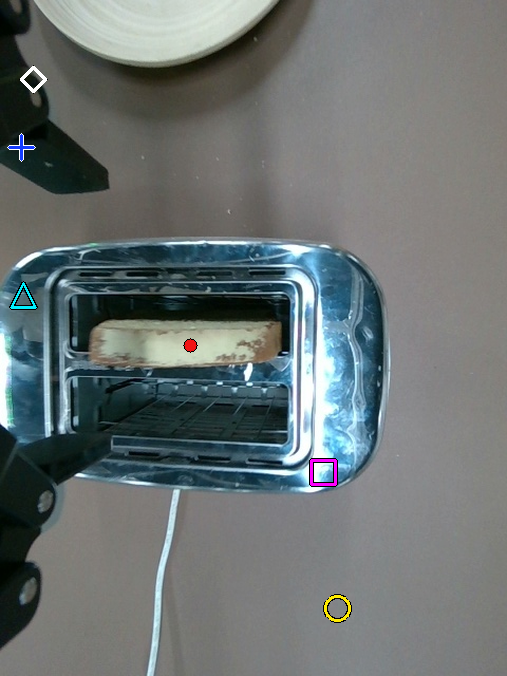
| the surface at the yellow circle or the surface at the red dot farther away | surface at the yellow circle |
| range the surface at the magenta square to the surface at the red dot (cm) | 10.9 |
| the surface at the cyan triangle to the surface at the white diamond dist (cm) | 18.5 |
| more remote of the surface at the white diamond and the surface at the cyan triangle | surface at the cyan triangle |
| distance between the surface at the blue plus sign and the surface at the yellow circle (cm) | 47.4 |
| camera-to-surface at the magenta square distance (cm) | 23.7 |
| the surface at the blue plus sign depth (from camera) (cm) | 11.5 |
